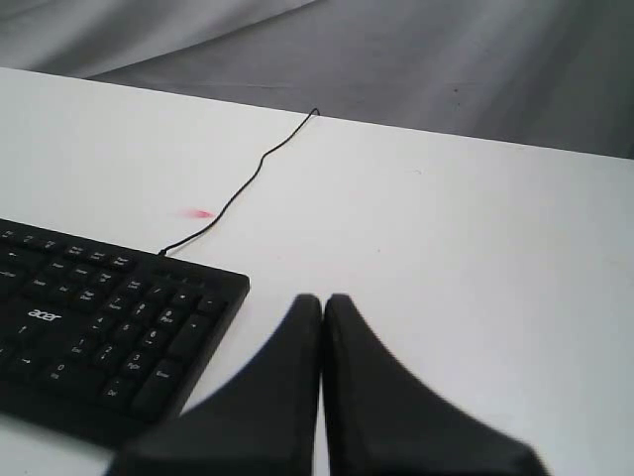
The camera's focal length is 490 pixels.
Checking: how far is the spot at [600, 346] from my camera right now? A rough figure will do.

Approximately 37 centimeters.

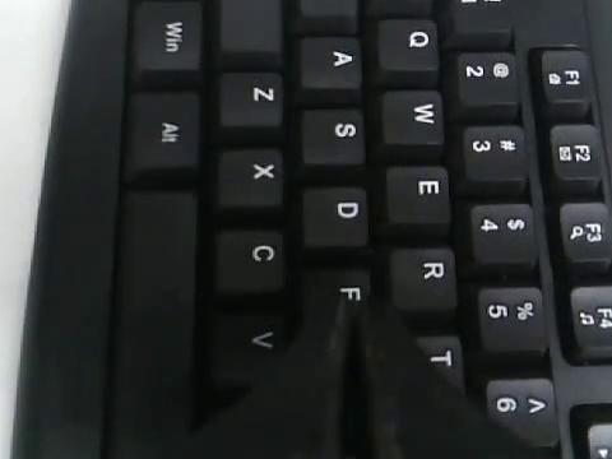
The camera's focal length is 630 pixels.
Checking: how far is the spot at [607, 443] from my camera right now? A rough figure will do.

Approximately 13 centimeters.

